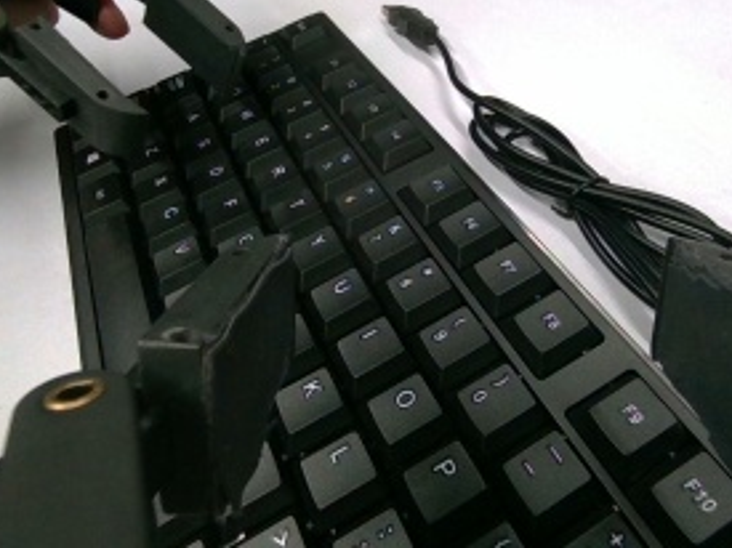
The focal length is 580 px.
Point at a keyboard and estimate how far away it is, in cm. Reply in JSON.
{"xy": [485, 426], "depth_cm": 12.6}
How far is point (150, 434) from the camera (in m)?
0.062
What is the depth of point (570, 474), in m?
0.117
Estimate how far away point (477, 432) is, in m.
0.127
